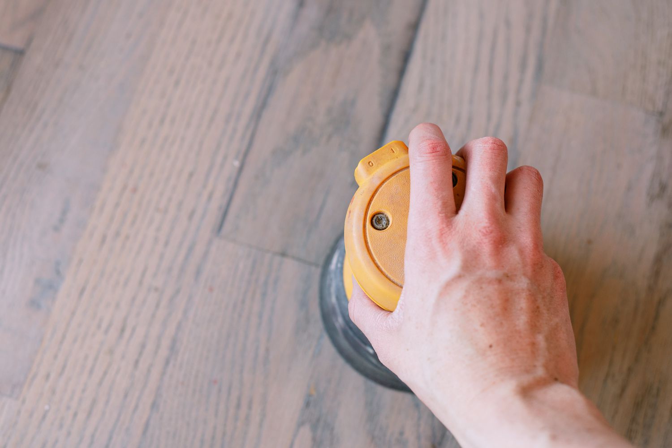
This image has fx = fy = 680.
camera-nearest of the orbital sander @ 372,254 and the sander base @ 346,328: the orbital sander
